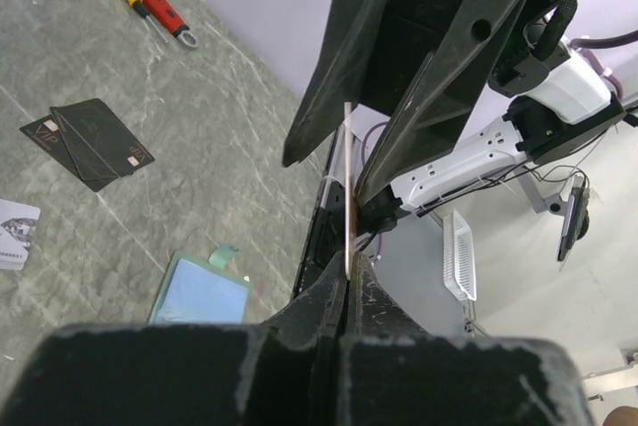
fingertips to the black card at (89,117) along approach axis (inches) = 10
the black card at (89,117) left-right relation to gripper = left
